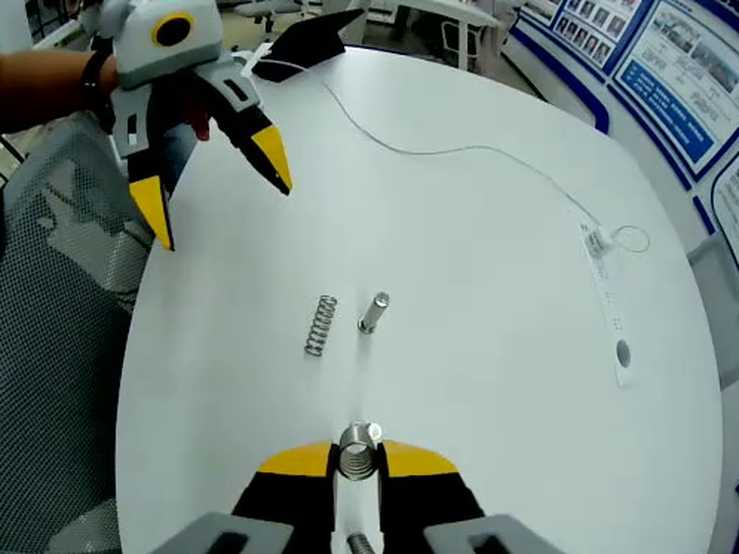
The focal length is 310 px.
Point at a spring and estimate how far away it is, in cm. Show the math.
Pixel: (325, 314)
Edge pixels: (312, 353), (329, 296)
Span in pixels = sqrt((329 - 312)^2 + (353 - 296)^2) = 59 px
Real span: about 5.1 cm
Depth = focal length * real span / span in pixels = 310 * 5.1 / 59 = 26.8 cm
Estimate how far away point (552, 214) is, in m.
0.401
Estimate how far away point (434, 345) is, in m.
0.281
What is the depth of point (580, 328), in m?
0.321
